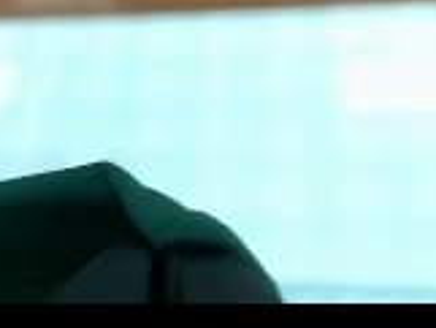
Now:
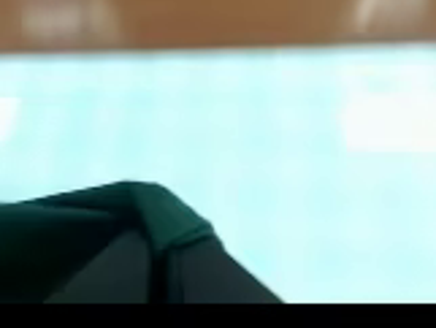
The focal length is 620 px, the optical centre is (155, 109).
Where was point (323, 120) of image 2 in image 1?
[318, 82]
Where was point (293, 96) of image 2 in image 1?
[288, 57]
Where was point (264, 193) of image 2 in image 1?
[258, 156]
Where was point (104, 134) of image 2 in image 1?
[97, 98]
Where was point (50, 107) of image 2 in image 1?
[42, 72]
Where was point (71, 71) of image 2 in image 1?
[63, 36]
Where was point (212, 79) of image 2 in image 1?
[206, 42]
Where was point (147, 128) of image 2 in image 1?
[141, 92]
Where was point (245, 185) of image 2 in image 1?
[239, 148]
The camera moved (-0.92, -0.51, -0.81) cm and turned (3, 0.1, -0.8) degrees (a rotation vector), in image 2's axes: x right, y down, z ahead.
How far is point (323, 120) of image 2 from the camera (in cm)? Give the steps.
In image 1: (318, 82)
Lens distortion: small
With the camera's turn undone = (318, 82) rotated by (-3, -0.1, 0.8) degrees = (317, 117)
Disparity in x = 317 - 323 = -6 px, too small to triangulate
Depth ≈ 74.7 cm
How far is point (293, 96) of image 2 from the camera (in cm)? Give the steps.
In image 1: (288, 57)
Lens distortion: small
With the camera's turn undone = (288, 57) rotated by (-3, -0.1, 0.8) degrees = (287, 91)
Disparity in x = 287 - 293 = -6 px, too small to triangulate
Depth ≈ 77.6 cm
